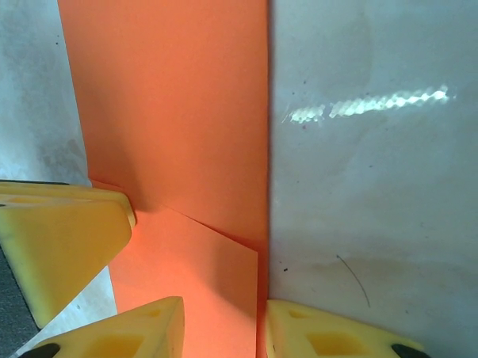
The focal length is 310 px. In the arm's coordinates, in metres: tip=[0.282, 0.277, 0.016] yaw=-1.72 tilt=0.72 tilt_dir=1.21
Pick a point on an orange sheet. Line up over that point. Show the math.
Orange sheet: pixel (170, 78)
Where the gripper would land: (239, 300)
Gap right in the image ≈ -0.024 m
Gap up in the image ≈ 0.066 m
Image right, in the arm's axes = (cos(yaw), sin(yaw)) = (cos(-1.72), sin(-1.72)) = (-0.149, -0.989)
Image up, in the arm's axes = (-sin(yaw), cos(yaw)) = (0.989, -0.149)
Move = gap right × image right + gap up × image up = -0.024 × (-0.149, -0.989) + 0.066 × (0.989, -0.149) = (0.069, 0.014) m
New position = tip + move = (0.282, 0.277) + (0.069, 0.014) = (0.351, 0.291) m
Distance to move = √(0.069² + 0.014²) = 0.070 m
Lined up to begin with (within 0.02 m)? 0.070 ≥ 0.02, so no
